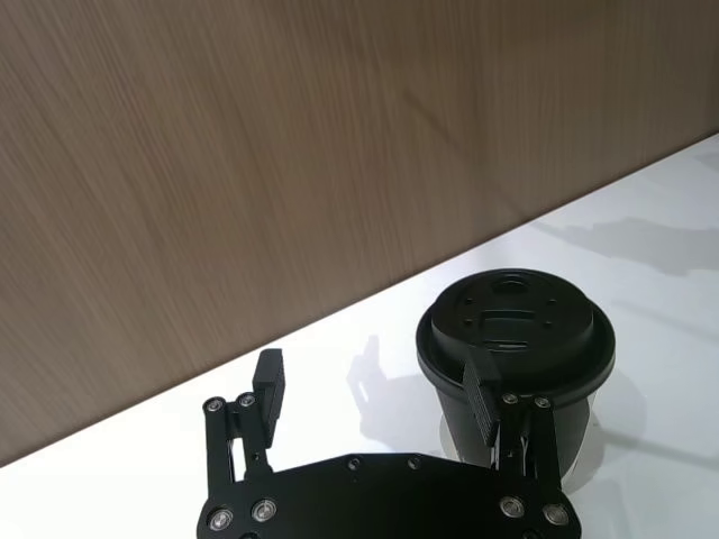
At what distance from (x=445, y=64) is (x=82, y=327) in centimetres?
35.7

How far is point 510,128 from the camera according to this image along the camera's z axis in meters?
0.434

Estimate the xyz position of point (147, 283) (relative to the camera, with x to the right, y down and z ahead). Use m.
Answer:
(-0.160, 0.009, 0.334)

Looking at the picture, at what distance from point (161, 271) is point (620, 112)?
510 mm

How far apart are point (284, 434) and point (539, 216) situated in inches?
14.61

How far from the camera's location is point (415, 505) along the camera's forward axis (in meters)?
0.106

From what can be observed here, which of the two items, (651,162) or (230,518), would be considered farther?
(651,162)

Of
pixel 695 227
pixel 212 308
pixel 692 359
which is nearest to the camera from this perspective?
pixel 692 359

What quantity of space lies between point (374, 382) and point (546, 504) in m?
0.228

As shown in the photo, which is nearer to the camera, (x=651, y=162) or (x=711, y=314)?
(x=711, y=314)

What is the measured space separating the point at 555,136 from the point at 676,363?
0.888 ft

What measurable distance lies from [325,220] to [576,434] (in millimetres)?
250

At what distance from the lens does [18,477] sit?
1.055 feet

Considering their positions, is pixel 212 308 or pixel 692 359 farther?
pixel 212 308

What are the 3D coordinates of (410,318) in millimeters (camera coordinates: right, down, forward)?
(45, 41, 386)

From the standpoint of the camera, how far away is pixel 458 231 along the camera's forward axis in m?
0.457

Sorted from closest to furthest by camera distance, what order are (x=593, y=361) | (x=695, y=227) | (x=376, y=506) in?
1. (x=376, y=506)
2. (x=593, y=361)
3. (x=695, y=227)

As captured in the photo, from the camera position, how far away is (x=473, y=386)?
0.530 ft

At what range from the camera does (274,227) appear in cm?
36.3

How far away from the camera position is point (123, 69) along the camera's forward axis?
27.6cm

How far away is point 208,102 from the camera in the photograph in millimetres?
305

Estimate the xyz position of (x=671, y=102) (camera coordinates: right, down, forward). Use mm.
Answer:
(382, -206, 534)

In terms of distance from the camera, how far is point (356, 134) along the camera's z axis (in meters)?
0.364
